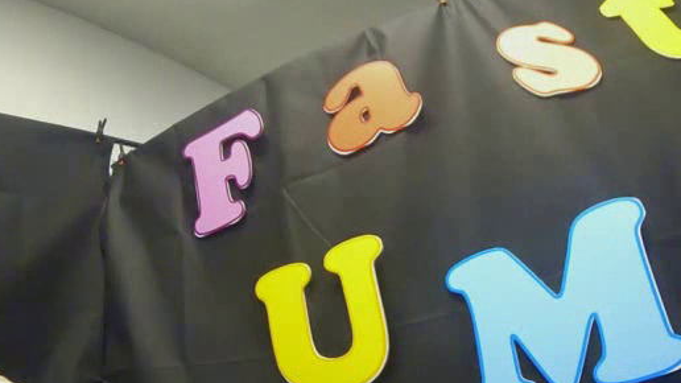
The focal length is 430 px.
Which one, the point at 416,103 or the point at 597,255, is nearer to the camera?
the point at 597,255

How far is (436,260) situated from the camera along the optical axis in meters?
0.766

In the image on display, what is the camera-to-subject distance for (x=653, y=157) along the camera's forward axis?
1.964 ft

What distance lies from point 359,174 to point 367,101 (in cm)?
21.1

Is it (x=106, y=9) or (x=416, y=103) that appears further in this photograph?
(x=106, y=9)

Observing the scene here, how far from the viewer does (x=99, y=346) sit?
103.7cm

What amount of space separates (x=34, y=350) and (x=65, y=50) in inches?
75.80

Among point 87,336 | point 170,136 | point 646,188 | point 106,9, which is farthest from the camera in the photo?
point 106,9

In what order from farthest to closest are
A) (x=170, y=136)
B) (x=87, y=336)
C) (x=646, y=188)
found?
(x=170, y=136), (x=87, y=336), (x=646, y=188)

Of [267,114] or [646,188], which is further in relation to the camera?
[267,114]

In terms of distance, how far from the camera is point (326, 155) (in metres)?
0.995

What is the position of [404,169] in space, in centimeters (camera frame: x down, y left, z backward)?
(-5.5, -13.7, -90.1)

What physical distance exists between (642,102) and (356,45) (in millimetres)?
710

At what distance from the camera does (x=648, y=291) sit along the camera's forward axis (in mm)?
530

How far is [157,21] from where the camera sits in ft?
7.896

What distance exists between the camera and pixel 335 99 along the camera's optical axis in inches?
40.56

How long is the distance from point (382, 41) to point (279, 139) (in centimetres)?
39.2

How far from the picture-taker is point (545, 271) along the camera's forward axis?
0.646 meters

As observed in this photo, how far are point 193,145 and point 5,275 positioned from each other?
2.343 ft

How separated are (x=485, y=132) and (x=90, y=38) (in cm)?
244.2

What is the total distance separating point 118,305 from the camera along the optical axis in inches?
43.22

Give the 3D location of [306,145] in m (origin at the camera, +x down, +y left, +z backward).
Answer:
(-0.128, 0.080, -1.031)

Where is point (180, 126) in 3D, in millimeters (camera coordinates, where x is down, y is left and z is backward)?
(-262, 524, -1330)
